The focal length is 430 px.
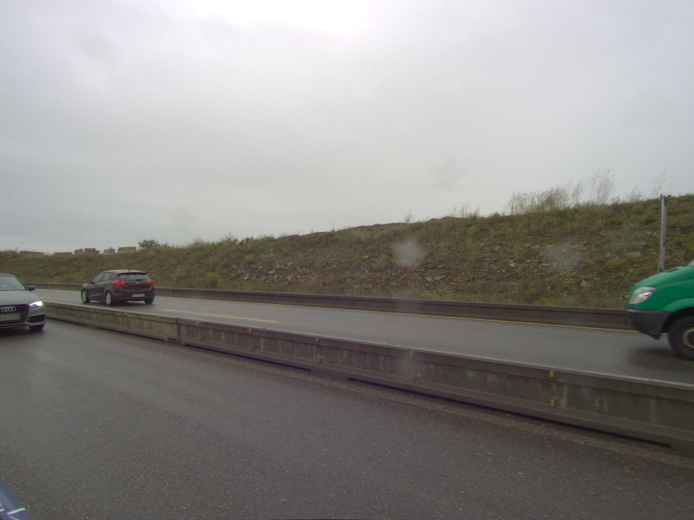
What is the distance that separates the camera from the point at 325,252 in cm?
2956

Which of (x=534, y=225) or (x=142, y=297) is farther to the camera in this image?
(x=534, y=225)

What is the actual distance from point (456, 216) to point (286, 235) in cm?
1323

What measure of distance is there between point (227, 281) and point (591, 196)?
76.4 feet

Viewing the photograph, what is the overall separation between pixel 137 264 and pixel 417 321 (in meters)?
39.2

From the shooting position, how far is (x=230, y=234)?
38519 millimetres

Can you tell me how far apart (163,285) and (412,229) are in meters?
16.6

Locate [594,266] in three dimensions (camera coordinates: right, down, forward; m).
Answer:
(9.92, 0.26, 17.96)

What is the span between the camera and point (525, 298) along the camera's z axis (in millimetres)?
16996

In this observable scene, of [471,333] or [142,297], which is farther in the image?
[142,297]

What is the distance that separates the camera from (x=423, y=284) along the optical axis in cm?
2135

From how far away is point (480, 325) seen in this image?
11292mm

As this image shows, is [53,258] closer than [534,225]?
No

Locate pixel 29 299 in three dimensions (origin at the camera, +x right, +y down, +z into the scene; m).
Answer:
(-7.98, 0.97, 10.46)

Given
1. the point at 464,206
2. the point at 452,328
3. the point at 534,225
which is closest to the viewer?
the point at 452,328

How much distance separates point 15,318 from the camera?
32.5ft

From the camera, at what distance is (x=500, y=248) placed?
2175 centimetres

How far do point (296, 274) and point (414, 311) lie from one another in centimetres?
1530

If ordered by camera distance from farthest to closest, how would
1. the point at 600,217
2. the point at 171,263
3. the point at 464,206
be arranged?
the point at 171,263, the point at 464,206, the point at 600,217

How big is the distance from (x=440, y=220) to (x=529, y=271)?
30.7 ft

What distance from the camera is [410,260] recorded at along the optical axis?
24.2 meters

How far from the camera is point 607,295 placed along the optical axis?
53.1 ft

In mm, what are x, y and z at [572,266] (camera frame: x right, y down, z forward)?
(9321, 266, 18437)
